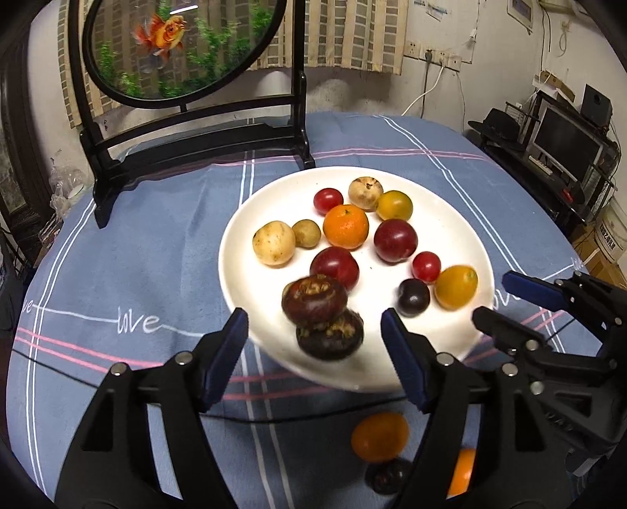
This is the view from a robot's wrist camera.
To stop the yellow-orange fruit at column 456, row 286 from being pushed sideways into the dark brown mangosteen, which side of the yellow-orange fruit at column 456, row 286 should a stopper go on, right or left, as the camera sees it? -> left
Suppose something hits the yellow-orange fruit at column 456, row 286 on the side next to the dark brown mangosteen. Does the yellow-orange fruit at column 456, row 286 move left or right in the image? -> right
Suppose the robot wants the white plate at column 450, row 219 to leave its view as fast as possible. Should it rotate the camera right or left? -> left
